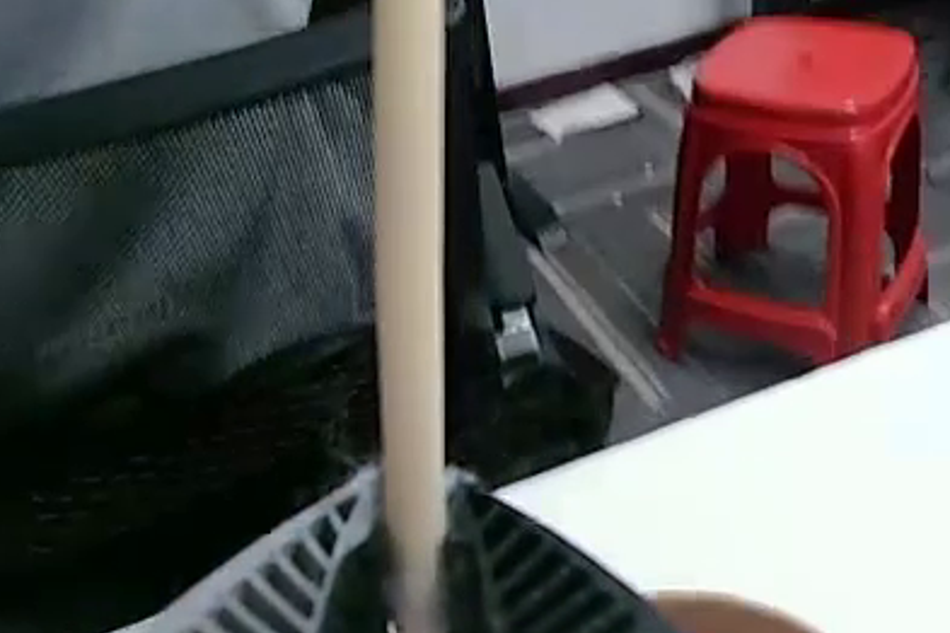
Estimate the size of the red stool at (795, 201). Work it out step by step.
Physical size ≈ 46.5 cm
Edges: (791, 348), (802, 17)
Apparent size = √((802 − 791)² + (348 − 17)²) = 331 px
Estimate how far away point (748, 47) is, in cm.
150.0
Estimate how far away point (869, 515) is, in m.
0.46
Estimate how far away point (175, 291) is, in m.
0.64
